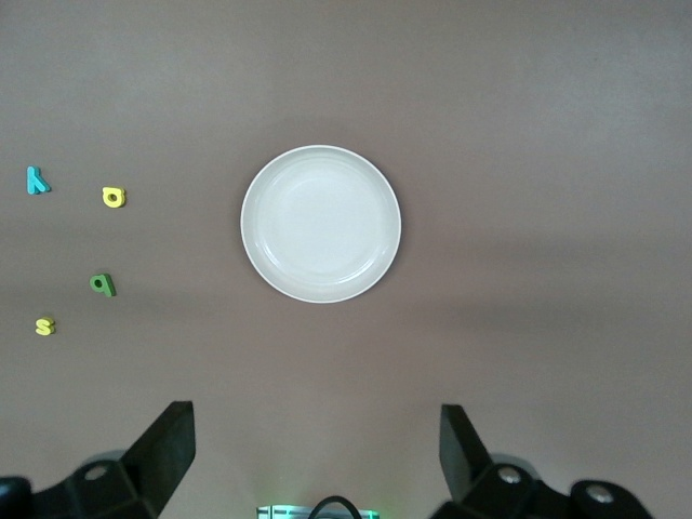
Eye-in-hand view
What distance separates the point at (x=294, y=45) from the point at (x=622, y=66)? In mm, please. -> Approximately 383 millimeters.
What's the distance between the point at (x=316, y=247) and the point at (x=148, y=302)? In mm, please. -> Approximately 248 millimeters.
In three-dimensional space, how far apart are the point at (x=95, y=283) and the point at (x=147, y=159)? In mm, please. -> Approximately 188 millimeters.
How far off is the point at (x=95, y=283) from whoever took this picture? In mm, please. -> Approximately 566 millimeters.
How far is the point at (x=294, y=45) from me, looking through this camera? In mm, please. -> Approximately 485 millimeters.
